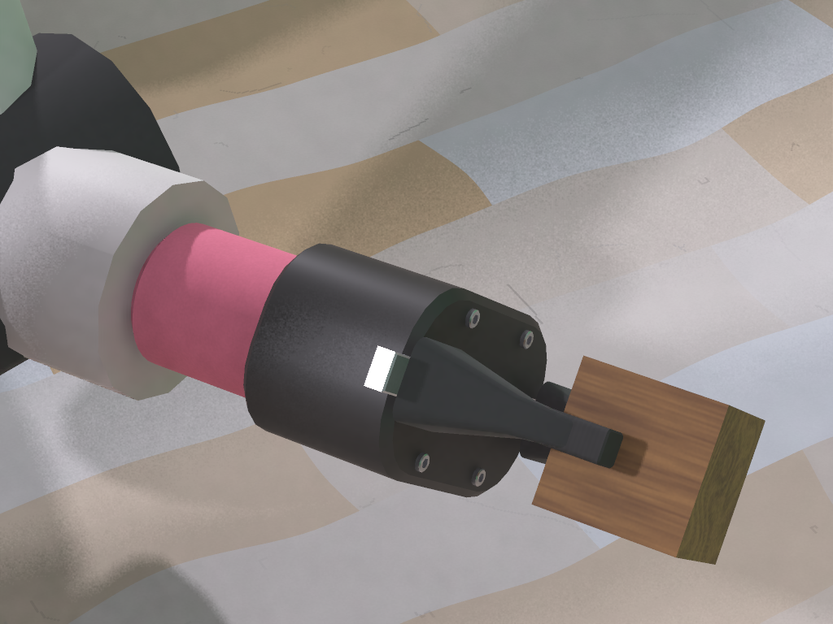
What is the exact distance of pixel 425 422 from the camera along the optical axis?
0.609 metres

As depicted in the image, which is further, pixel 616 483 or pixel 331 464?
pixel 331 464

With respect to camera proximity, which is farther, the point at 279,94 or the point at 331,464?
the point at 279,94

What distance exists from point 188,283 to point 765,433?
22.2 cm

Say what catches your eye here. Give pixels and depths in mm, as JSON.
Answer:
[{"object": "cube", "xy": [655, 464], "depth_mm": 610}]

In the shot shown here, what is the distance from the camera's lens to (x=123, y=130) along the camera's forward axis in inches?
28.26

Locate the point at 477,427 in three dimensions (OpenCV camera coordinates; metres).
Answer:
(0.015, 0.028, 0.609)

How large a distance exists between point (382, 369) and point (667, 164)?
13.14 inches

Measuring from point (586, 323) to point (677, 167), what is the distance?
3.67 inches

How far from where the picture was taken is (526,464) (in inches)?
31.34

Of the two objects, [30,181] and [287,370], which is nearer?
[287,370]

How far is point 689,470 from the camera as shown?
607mm

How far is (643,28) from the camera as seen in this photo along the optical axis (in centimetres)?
97.7

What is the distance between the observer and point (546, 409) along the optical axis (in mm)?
609

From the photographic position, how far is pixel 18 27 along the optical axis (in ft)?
2.367

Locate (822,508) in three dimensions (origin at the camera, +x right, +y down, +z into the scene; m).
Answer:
(0.126, 0.061, 0.784)

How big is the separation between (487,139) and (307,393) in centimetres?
30.7

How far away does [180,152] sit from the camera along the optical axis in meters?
0.913
